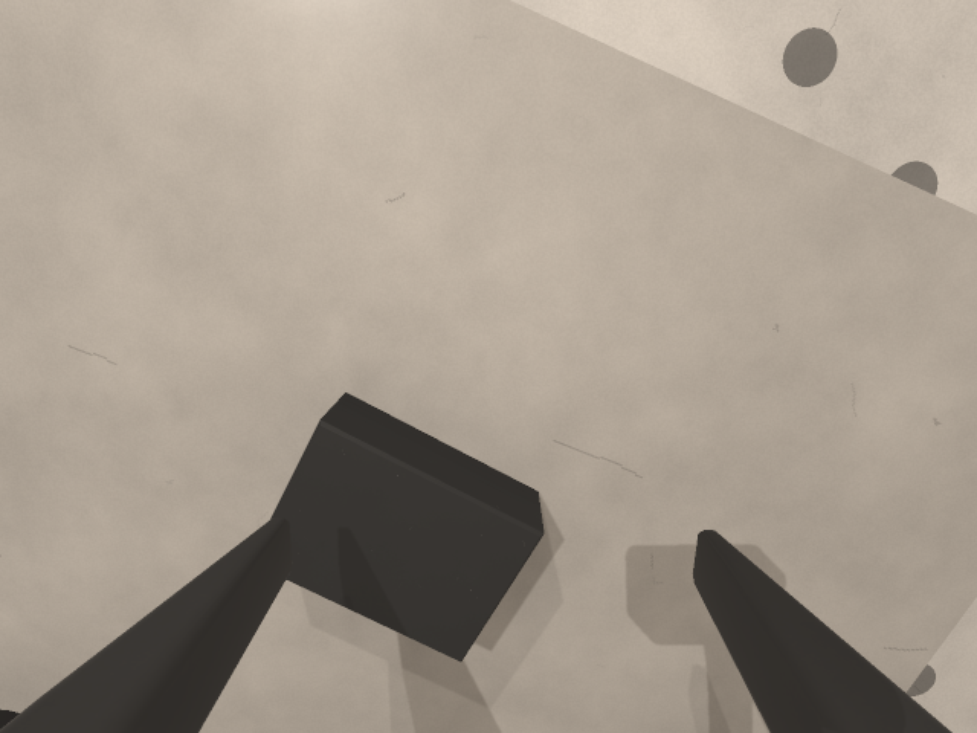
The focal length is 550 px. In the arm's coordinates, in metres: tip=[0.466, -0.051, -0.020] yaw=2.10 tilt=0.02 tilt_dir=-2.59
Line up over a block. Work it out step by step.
Block: pixel (405, 527)
Spot straight below the gripper: (494, 460)
Gap right in the picture ≈ -0.028 m
Gap up in the picture ≈ -0.010 m
Picture right, in the arm's axes = (cos(yaw), sin(yaw)) = (cos(2.10), sin(2.10)) = (-0.505, 0.863)
Picture up, in the arm's axes = (-sin(yaw), cos(yaw)) = (-0.863, -0.505)
Move = gap right × picture right + gap up × picture up = -0.028 × (-0.505, 0.863) + (-0.010) × (-0.863, -0.505) = (0.023, -0.019) m
New position = tip + move = (0.466, -0.051) + (0.023, -0.019) = (0.489, -0.070) m
Distance to move = √(0.023² + (-0.019)²) = 0.030 m
Lined up before the move (within 0.02 m)? 0.030 ≥ 0.02, so no
